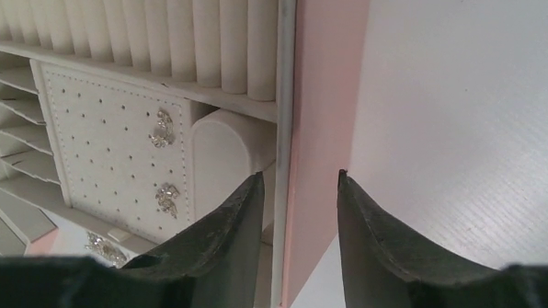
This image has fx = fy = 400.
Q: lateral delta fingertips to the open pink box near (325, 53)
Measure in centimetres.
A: 1.0 cm to the right
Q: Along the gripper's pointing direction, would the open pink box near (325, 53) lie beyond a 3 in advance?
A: No
